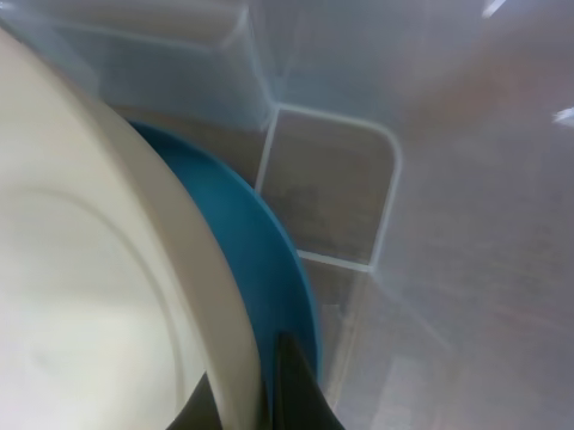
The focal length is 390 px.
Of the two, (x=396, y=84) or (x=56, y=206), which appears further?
(x=396, y=84)

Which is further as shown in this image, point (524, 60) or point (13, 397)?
point (524, 60)

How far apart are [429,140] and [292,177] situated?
75 mm

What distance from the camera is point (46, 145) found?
0.429ft

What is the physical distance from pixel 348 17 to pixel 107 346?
20.0cm

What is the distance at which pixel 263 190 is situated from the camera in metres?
0.214

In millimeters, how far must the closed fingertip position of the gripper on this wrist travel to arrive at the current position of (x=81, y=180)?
87

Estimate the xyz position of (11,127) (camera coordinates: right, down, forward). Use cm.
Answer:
(-10.0, -3.2, 13.1)

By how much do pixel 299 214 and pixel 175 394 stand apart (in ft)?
0.369

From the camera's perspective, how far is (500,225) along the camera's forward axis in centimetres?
21.5

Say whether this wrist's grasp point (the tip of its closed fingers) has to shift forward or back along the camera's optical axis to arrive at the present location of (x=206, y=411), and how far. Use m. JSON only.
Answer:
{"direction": "back", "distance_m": 0.033}

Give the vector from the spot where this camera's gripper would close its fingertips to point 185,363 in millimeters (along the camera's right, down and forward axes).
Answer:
(-25, 16, 35)

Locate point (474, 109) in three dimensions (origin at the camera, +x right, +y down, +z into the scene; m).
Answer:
(0.098, -0.056, 0.214)

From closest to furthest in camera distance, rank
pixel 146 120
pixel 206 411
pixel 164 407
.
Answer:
pixel 206 411 → pixel 164 407 → pixel 146 120

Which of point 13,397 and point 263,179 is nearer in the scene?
point 13,397

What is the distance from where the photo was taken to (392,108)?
0.213m

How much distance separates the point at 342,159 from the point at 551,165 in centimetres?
10.7

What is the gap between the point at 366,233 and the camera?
0.703 ft

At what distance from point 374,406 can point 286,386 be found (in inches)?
6.84

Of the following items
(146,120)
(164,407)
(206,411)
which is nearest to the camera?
(206,411)

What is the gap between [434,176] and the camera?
214mm

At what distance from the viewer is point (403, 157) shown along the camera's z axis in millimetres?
214

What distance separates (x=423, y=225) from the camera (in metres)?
0.215

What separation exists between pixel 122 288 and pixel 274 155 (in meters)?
0.110

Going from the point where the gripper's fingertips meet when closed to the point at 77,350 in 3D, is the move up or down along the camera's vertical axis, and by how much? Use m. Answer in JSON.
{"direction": "down", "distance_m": 0.020}

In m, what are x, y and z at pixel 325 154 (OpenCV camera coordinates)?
(0.020, -0.033, 0.213)

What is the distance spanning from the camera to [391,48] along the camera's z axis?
8.37 inches
